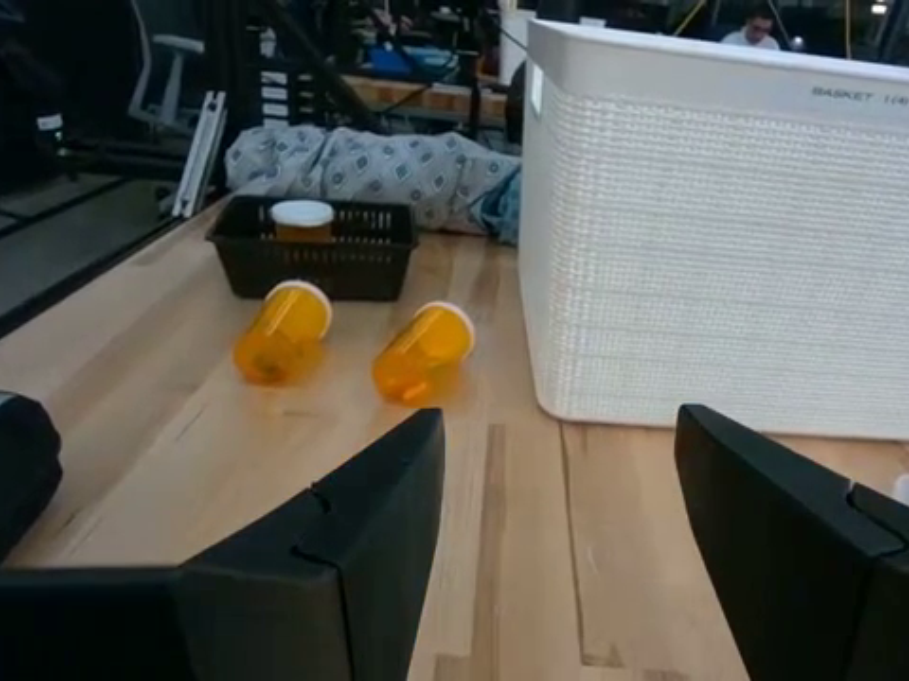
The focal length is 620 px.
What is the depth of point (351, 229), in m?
0.560
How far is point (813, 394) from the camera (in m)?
0.378
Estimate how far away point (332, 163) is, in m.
0.604
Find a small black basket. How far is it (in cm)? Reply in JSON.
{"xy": [356, 265], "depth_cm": 48.0}
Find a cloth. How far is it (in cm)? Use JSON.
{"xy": [302, 161], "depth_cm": 59.2}
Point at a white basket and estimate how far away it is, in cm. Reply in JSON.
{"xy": [824, 227], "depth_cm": 31.6}
